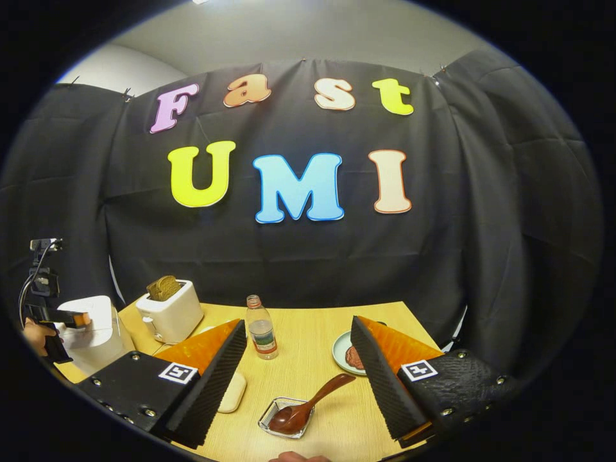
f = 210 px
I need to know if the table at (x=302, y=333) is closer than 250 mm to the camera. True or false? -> False.
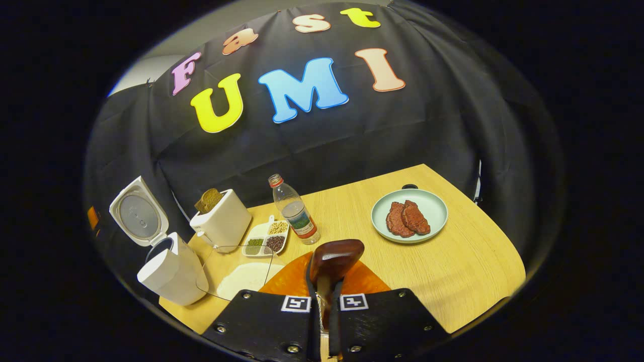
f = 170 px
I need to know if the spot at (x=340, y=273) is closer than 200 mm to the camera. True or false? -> True.
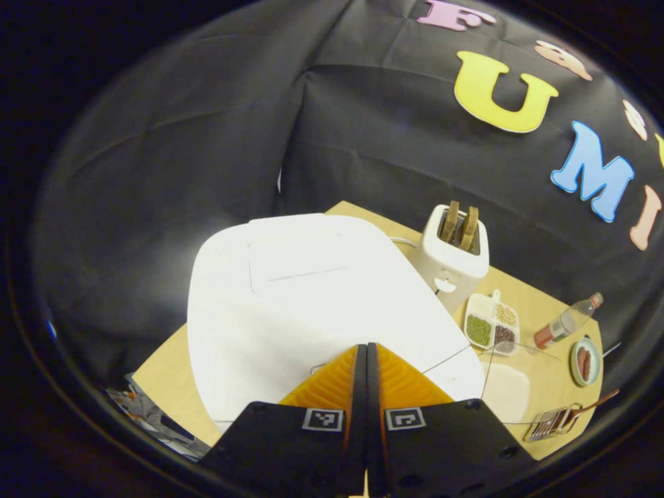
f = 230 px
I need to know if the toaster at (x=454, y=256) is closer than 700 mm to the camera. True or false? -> True.
